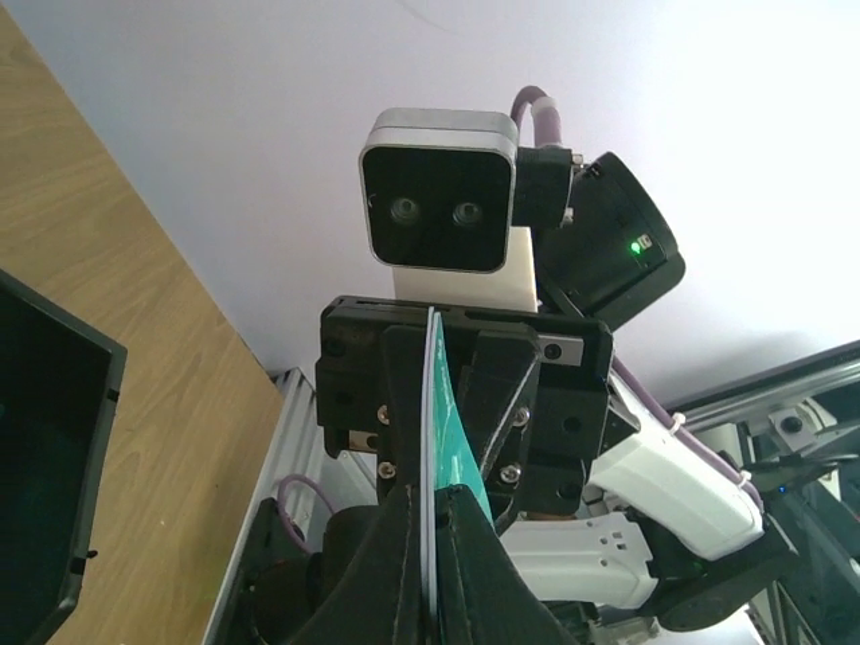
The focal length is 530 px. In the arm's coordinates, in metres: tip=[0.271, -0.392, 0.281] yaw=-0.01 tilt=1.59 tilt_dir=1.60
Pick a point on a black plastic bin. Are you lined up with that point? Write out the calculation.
Black plastic bin: pixel (61, 368)
Spot straight below the gripper: left of the picture
Error right in the picture ≈ -0.029 m (measured parallel to the ground, though from here the point appears right of the landing spot)
Error up in the picture ≈ 0.185 m
Picture right, in the arm's axes = (cos(yaw), sin(yaw)) = (cos(-0.01), sin(-0.01)) = (1.000, -0.010)
Picture up, in the arm's axes = (-sin(yaw), cos(yaw)) = (0.010, 1.000)
Move = error right × picture right + error up × picture up = -0.029 × (1.000, -0.010) + 0.185 × (0.010, 1.000) = (-0.027, 0.185) m
New position = tip + move = (0.271, -0.392) + (-0.027, 0.185) = (0.244, -0.207) m
Distance to move = √((-0.027)² + 0.185²) = 0.187 m
Lined up (within 0.02 m)? 0.187 ≥ 0.02, so no
